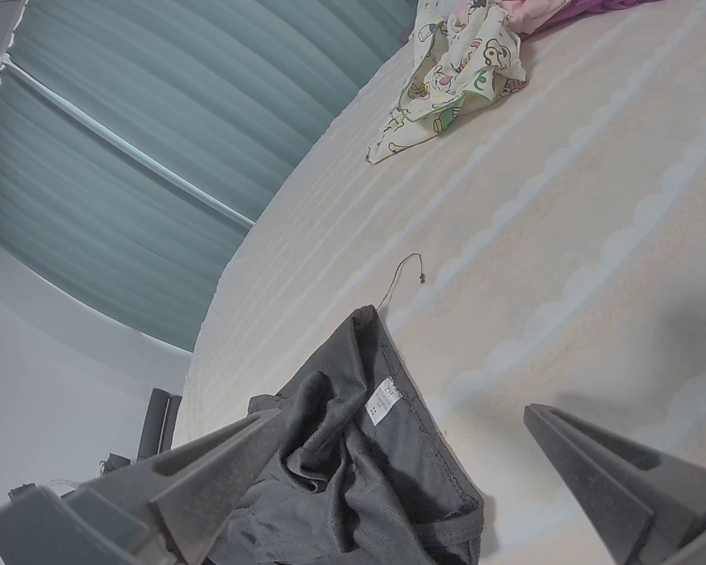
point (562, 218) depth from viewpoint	124 millimetres
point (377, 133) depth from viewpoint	471 millimetres
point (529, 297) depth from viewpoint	124 millimetres
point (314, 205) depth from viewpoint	555 millimetres
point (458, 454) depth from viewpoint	117 millimetres
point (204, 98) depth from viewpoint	1185 millimetres
